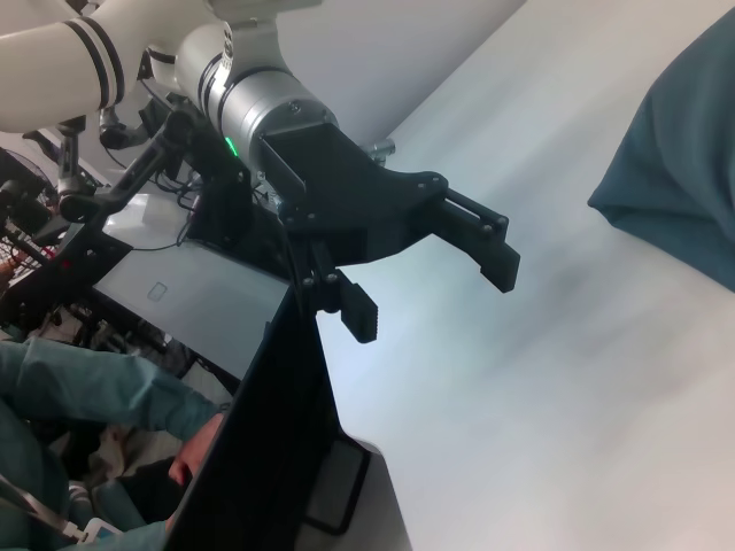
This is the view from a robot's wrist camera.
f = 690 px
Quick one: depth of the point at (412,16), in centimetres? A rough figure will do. around 76 centimetres
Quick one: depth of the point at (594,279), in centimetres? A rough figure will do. around 37 centimetres
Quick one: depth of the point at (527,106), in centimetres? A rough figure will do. around 57 centimetres
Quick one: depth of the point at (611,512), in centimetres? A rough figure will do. around 27 centimetres
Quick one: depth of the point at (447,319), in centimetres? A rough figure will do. around 44 centimetres
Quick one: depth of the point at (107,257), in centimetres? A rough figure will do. around 190 centimetres
